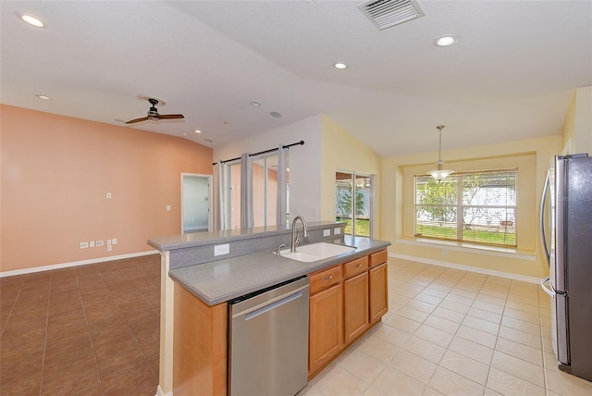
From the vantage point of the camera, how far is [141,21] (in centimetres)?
223

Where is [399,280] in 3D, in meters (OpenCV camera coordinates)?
(1.79, 1.44, 4.19)

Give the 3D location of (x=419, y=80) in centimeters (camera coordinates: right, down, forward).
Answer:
(140, -133, 274)

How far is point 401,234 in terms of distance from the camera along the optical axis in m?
5.89

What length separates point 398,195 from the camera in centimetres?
574

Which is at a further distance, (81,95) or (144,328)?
(81,95)

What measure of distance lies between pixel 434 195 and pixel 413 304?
10.2 ft

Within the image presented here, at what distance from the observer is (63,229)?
4840 millimetres

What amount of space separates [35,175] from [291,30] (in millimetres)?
5538

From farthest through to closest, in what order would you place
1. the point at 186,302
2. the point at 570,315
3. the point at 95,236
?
the point at 95,236 → the point at 570,315 → the point at 186,302

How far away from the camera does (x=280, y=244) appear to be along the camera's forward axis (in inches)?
97.8

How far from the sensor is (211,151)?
7.22 m

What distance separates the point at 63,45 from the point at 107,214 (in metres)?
3.83

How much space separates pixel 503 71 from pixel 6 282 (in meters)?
7.52

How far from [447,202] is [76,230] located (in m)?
7.90

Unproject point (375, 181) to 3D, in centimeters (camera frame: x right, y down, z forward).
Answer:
(189, -39, 576)

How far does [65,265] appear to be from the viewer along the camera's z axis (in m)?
4.86

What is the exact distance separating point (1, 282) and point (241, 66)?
5.30 meters

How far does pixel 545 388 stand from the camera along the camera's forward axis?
1.87 meters

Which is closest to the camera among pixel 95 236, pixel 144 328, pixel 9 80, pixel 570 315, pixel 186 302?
pixel 186 302

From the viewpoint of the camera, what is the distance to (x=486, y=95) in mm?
2945

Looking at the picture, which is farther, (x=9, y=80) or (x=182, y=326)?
(x=9, y=80)

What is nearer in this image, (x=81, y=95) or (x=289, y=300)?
(x=289, y=300)
